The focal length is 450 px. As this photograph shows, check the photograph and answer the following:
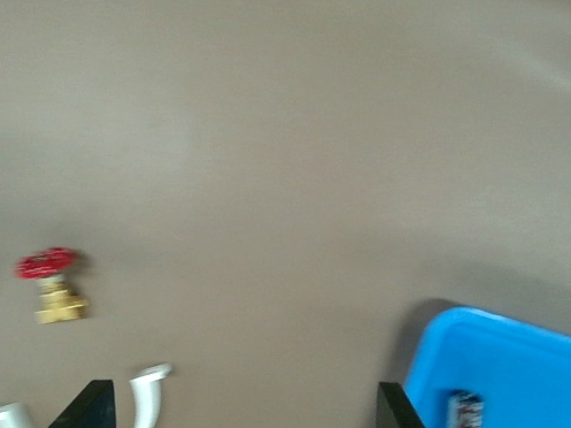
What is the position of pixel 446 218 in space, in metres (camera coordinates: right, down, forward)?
(0.156, 0.004, 0.438)

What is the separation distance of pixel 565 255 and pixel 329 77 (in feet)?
0.94

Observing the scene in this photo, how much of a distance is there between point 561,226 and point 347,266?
0.21 m

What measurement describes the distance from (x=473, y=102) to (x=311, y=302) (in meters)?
0.25

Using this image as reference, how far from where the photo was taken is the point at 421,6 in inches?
16.93

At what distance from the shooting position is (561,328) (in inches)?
17.26

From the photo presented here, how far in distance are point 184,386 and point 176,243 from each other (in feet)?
0.49

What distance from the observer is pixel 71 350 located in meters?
0.46

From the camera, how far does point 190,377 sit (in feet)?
1.49

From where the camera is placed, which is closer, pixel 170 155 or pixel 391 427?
pixel 391 427

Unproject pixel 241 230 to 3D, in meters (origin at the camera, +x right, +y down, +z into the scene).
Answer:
(-0.044, 0.017, 0.445)

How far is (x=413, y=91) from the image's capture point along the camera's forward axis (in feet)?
1.42

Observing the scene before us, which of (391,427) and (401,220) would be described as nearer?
(391,427)

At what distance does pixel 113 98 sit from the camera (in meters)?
0.44

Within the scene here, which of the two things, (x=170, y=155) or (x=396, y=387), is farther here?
(x=170, y=155)

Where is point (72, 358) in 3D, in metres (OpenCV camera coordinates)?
(-0.226, 0.153, 0.457)

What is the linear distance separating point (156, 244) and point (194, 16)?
8.90 inches

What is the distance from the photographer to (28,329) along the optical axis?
45.8cm

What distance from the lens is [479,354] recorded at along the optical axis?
441 millimetres

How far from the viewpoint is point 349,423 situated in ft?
1.48

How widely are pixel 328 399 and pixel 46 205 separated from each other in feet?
1.16
